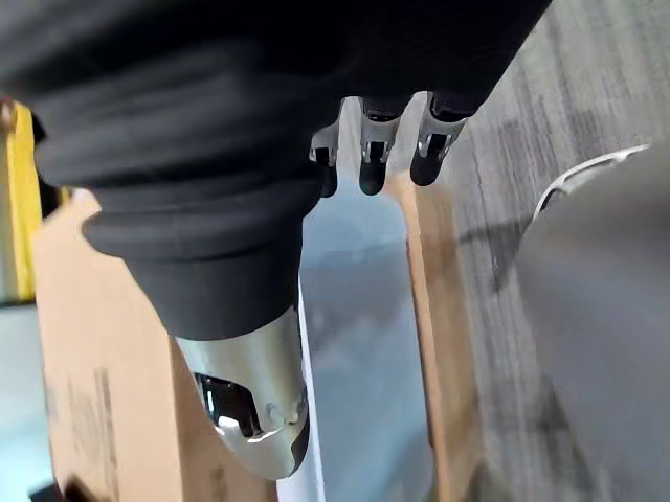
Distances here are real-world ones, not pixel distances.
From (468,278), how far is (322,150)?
539 millimetres

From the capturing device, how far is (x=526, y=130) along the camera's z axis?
0.541m

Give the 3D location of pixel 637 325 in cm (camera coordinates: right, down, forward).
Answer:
(12.5, 2.6, 12.5)

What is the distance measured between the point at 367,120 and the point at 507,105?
0.548 meters

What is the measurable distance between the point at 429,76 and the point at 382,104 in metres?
0.052

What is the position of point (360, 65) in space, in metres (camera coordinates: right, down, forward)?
(0.006, -0.038, 0.061)

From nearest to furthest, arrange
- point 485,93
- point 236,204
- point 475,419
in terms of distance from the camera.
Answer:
point 236,204, point 485,93, point 475,419

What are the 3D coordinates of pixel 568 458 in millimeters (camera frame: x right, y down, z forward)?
(413, 336, 532)

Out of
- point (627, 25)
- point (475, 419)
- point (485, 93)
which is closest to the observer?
point (485, 93)

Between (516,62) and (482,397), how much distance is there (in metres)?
0.612

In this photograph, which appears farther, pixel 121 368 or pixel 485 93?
pixel 121 368

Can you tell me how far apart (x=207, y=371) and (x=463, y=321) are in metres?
0.614

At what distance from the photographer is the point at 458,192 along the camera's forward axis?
60.8cm

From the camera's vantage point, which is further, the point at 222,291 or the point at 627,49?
the point at 627,49

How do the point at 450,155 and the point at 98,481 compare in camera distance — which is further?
the point at 450,155

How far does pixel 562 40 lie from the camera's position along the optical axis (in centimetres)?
50.5

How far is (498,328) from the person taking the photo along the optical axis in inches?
22.95

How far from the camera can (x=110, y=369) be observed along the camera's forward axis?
26.2 centimetres

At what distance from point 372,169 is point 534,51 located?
22.28 inches

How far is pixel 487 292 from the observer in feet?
1.934

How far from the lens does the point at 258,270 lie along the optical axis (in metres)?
0.063

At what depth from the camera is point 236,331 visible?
6.9 centimetres

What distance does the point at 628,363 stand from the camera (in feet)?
0.417
